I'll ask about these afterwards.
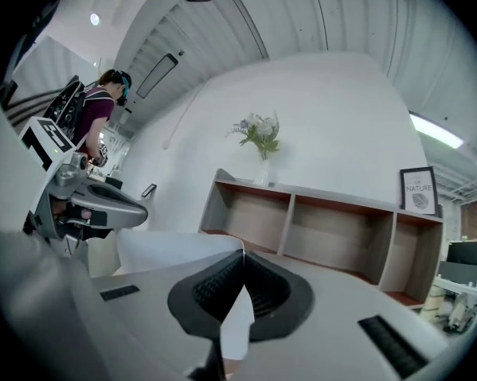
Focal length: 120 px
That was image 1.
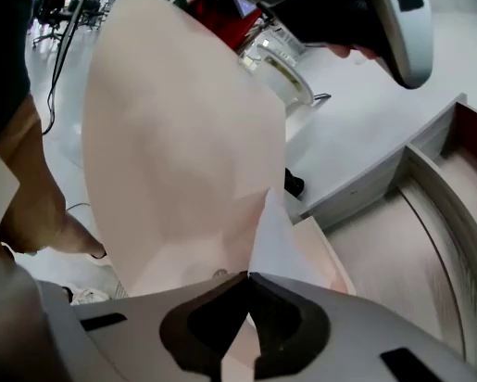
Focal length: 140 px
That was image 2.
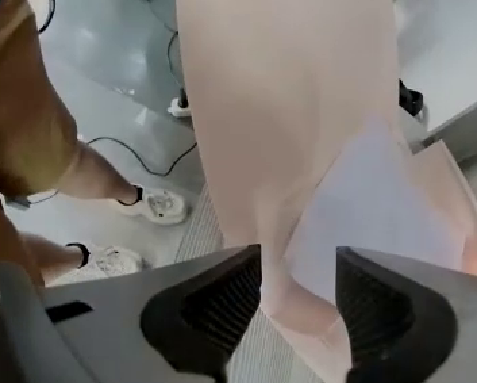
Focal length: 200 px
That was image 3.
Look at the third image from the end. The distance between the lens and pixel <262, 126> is 44.3 centimeters.
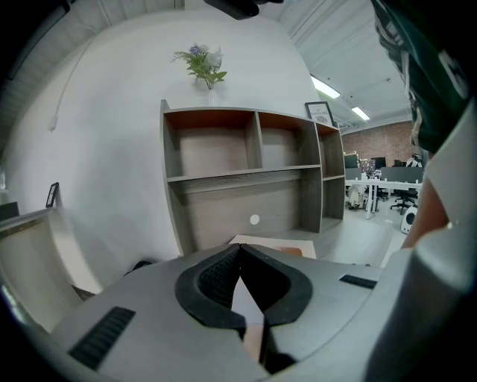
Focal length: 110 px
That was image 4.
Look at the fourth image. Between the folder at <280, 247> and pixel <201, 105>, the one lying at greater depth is pixel <201, 105>.
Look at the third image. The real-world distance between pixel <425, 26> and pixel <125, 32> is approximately 120.5 centimeters.
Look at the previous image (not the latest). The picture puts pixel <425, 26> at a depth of 40.3 centimeters.
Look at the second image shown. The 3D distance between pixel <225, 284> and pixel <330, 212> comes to 38.8 centimeters.
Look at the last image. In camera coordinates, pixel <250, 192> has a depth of 50.4 centimeters.
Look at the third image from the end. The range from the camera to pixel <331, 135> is 61.7 centimeters.
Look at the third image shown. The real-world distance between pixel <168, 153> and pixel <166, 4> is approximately 58.8 centimeters.
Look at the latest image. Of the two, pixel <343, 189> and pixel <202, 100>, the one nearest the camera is pixel <202, 100>.
